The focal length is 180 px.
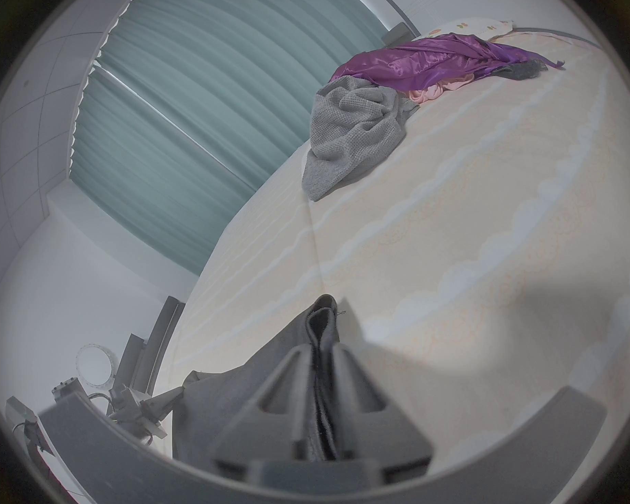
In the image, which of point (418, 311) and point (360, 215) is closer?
point (418, 311)

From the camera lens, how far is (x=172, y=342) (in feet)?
1.963

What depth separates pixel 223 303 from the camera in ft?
1.073

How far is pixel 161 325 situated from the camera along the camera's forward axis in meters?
1.587

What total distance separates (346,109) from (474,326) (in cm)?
26.4

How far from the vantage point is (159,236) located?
178.5cm

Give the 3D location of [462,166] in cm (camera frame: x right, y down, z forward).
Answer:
(11.8, -6.9, 10.8)

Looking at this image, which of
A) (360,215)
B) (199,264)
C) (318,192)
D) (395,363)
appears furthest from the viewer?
(199,264)

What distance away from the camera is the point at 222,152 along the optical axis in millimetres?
1278

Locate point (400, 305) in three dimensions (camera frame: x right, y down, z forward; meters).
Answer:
(0.050, 0.031, 0.095)

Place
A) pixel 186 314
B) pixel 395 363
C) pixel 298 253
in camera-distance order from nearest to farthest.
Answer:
pixel 395 363, pixel 298 253, pixel 186 314

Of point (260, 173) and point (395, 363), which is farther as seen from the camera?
point (260, 173)

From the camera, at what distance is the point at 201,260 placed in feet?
6.901

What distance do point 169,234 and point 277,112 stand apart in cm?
183.8

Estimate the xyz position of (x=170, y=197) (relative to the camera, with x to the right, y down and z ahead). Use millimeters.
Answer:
(-1515, -572, 1497)

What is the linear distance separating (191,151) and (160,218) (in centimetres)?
93.8

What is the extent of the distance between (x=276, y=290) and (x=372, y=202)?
0.474 ft

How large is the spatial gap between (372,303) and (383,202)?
0.315 ft

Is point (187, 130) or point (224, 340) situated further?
point (187, 130)

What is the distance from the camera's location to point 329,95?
20.5 centimetres

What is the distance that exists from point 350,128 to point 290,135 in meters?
1.306

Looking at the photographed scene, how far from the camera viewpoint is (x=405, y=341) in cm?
8.1

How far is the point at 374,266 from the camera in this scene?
0.408ft
